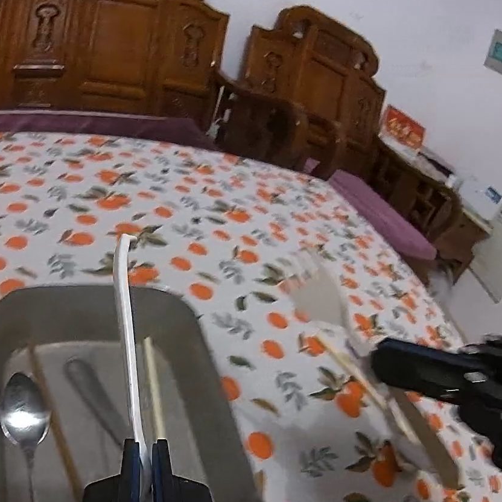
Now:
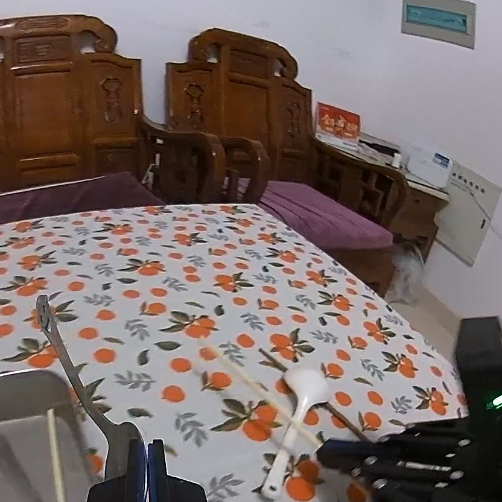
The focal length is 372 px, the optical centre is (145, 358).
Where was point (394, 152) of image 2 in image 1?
[450, 173]
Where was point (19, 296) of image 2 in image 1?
[99, 208]
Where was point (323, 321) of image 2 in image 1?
[395, 313]
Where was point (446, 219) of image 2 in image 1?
[484, 251]
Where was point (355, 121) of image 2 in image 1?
[420, 133]
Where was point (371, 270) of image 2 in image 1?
hidden
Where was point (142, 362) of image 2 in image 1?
[240, 308]
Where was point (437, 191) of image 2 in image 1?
[482, 222]
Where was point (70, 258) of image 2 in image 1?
[153, 183]
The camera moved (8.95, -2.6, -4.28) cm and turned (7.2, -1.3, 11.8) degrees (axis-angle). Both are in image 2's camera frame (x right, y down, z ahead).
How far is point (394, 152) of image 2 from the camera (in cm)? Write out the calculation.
Same point in image 1: (450, 173)
Lens distortion: too large to triangulate
Estimated depth ≈ 134.5 cm
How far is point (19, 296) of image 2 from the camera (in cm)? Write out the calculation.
Same point in image 1: (99, 208)
Lens distortion: too large to triangulate
Estimated depth ≈ 44.8 cm
